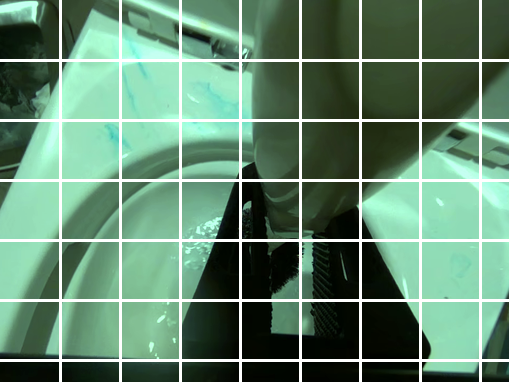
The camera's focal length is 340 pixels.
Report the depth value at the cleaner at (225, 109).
approximately 26.8 centimeters

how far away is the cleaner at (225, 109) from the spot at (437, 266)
approximately 19.9 centimeters

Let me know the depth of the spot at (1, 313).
approximately 24.7 centimeters

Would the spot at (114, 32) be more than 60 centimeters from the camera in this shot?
no

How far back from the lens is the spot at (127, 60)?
approximately 27.2 centimeters

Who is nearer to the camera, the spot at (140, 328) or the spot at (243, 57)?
the spot at (243, 57)

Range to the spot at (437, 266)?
approximately 25.1 centimeters

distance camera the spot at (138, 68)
approximately 27.2 centimeters

